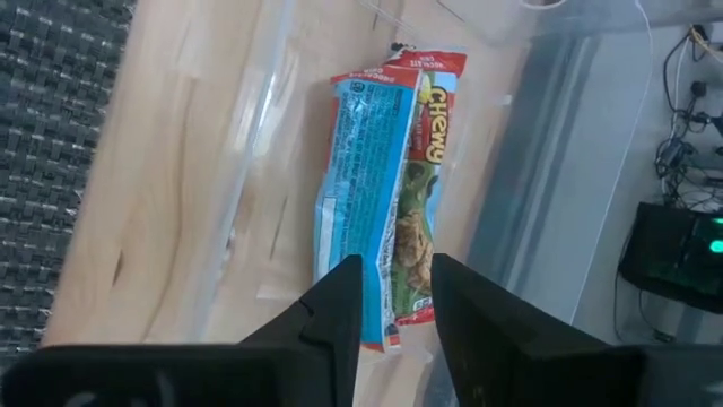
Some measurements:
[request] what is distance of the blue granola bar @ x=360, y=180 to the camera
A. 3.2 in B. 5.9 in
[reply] B
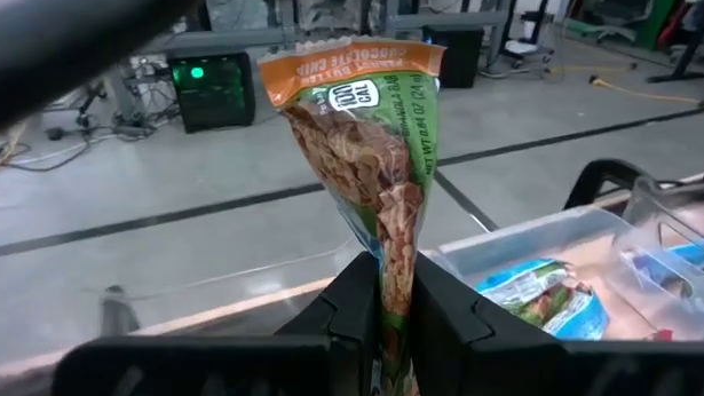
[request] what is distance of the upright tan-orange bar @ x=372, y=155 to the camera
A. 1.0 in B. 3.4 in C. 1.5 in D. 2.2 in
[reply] B
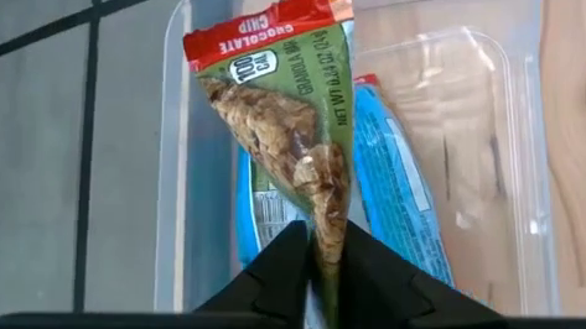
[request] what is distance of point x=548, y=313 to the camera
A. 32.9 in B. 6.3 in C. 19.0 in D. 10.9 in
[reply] B
